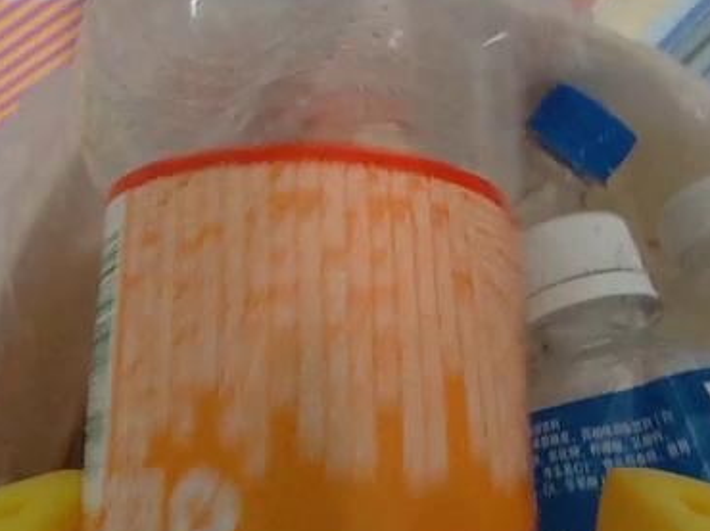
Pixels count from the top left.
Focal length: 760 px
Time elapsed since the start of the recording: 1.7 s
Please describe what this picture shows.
The picture shows a close view of a clear plastic bottle with an orange and white label, with other plastic bottles with blue and white caps beside it in a pale container or bag, and yellow gripper tips at the lower corners.
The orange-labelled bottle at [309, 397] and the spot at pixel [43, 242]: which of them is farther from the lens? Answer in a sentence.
The spot at pixel [43, 242] is the farther one.
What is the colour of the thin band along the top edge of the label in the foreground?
The thin band is red.
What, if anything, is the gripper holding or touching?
The gripper's tips are on either side of a bottle with an orange label, but it is not clear whether they are touching it.
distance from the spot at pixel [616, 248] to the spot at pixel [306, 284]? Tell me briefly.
Approximately 11.5 cm.
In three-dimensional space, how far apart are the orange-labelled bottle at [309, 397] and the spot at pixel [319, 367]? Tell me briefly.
Around 0.3 cm, point to point.
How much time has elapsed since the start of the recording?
The elapsed time is 1.7 seconds.
